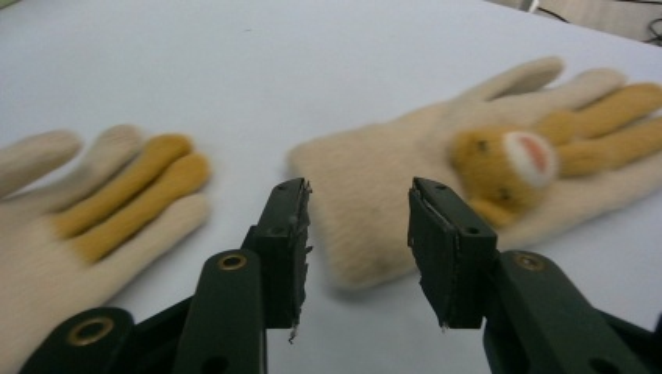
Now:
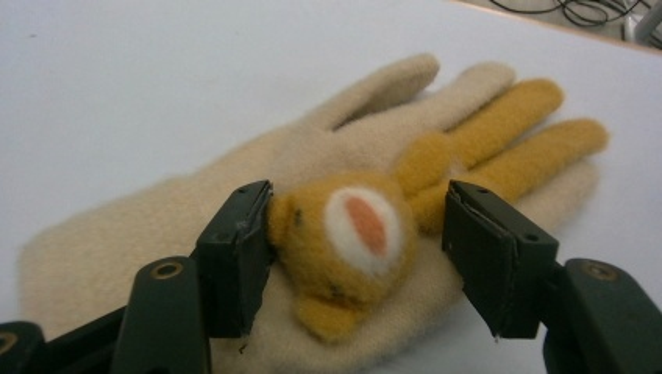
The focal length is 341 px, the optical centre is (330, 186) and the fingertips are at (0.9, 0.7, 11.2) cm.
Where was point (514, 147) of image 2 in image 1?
[624, 129]
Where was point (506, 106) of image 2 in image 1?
[618, 100]
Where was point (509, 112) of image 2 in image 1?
[621, 105]
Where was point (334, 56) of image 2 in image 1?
[471, 57]
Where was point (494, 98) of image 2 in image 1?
[608, 94]
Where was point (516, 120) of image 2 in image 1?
[626, 110]
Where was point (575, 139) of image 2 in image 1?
out of view
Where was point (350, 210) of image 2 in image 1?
[524, 143]
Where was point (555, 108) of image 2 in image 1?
[659, 105]
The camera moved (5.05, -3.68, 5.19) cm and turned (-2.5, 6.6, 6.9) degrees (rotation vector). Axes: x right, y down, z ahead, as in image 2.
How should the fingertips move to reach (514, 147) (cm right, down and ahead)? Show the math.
Match in image 1: (624, 129)
Lens distortion: small
Corrected for the turn = (624, 129) rotated by (2.5, -6.6, -6.9) degrees = (555, 89)
Disparity in y = 89 - 147 = -58 px
Pixels from centre = 89 - 186 = -97 px
Depth = (focal length × move down - pixels from centre × move ahead) / disparity = (341 × (-3.68) - (-97) × 5.19) / (-58) = (-1254.88 - (-503.43)) / (-58) = -751.45 / (-58) = 13.0 cm
Right of the camera = (x - centre x) × depth / focal length = (514 - 330) × 13.0 / 341 = 7.0 cm
Down from the camera = (y - centre y) × depth / focal length = (147 - 186) × 13.0 / 341 = -1.5 cm
Offset = (right, down, depth) - fingertips = (7.0, -1.5, 13.0) - (0.9, 0.7, 11.2) = (6.1, -2.2, 1.8) cm
Between the fingers? no
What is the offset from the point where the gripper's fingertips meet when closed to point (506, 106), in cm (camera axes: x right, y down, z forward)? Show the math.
Match in image 1: (618, 100)
Lens distortion: small
Corrected for the turn = (618, 100) rotated by (2.5, -6.6, -6.9) degrees = (548, 62)
Disparity in y = 62 - 106 = -44 px
Pixels from centre = 62 - 186 = -124 px
Depth = (focal length × move down - pixels from centre × move ahead) / disparity = (341 × (-3.68) - (-124) × 5.19) / (-44) = (-1254.88 - (-643.56)) / (-44) = -611.32 / (-44) = 13.9 cm
Right of the camera = (x - centre x) × depth / focal length = (506 - 330) × 13.9 / 341 = 7.2 cm
Down from the camera = (y - centre y) × depth / focal length = (106 - 186) × 13.9 / 341 = -3.3 cm
Offset = (right, down, depth) - fingertips = (7.2, -3.3, 13.9) - (0.9, 0.7, 11.2) = (6.3, -4.0, 2.7) cm
Between the fingers? no
